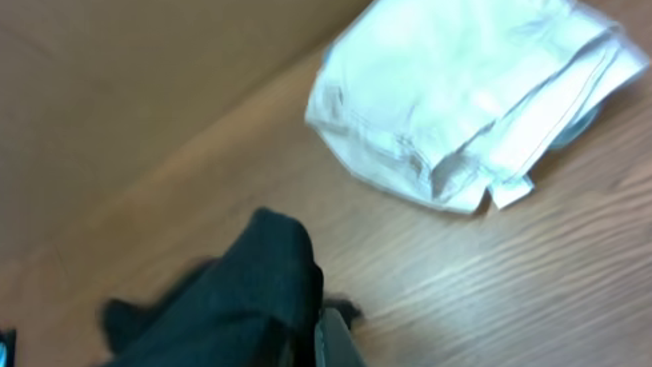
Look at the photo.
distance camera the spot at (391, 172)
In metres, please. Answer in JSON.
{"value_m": 0.48}
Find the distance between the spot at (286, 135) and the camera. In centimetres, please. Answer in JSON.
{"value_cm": 62}
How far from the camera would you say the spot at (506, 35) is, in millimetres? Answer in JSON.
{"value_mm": 448}
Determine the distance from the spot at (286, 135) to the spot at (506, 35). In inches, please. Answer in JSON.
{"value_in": 12}
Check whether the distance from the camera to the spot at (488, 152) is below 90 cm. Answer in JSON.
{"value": true}
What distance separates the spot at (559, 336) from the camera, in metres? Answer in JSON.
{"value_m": 0.43}
